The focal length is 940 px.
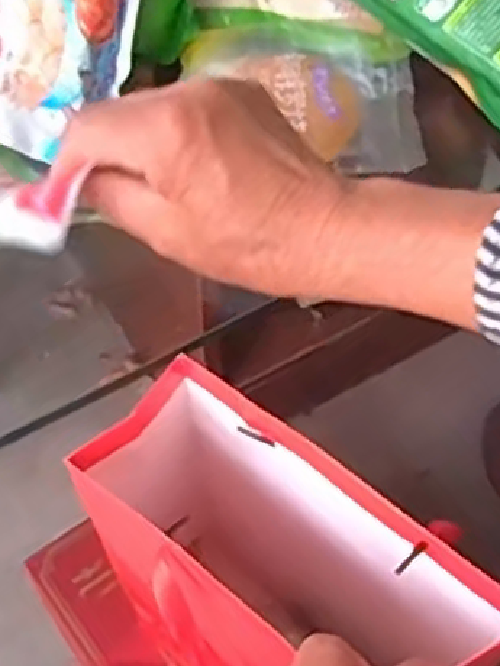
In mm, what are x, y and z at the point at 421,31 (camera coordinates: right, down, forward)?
(88, -157, 503)

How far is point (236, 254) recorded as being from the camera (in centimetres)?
35.8

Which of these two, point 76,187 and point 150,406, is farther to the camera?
point 150,406

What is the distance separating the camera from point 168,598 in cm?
40.1

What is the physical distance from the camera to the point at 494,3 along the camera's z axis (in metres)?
0.494

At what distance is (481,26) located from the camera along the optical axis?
0.491 metres

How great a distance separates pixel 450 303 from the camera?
33.7 cm

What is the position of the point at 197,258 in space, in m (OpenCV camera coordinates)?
(-0.021, -0.029, 0.367)

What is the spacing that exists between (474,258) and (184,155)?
0.111 metres

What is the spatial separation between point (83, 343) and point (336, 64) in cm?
52.1

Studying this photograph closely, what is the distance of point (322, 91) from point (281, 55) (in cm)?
3.1

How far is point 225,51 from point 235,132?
0.649 feet

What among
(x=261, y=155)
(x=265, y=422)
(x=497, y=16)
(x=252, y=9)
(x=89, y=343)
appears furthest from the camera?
(x=89, y=343)

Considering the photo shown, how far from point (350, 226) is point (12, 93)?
0.701ft

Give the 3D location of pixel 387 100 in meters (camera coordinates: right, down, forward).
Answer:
(0.073, -0.123, 0.511)

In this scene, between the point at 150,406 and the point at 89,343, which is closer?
the point at 150,406

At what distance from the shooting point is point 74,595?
0.639 m

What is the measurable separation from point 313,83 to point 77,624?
15.19 inches

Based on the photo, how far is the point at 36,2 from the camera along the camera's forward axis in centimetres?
45.2

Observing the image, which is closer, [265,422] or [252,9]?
[265,422]

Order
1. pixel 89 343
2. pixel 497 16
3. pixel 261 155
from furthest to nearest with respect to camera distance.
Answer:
1. pixel 89 343
2. pixel 497 16
3. pixel 261 155

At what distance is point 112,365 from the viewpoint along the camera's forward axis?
3.211 ft

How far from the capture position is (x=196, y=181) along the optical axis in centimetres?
35.2
